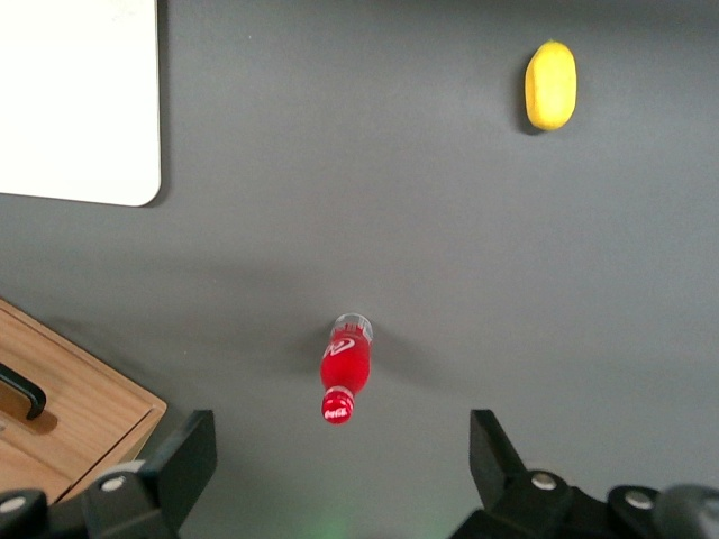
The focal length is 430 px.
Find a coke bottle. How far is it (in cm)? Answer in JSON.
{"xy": [345, 359], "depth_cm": 44.1}
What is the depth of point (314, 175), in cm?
51.6
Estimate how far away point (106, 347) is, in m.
0.582
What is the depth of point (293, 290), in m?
0.552
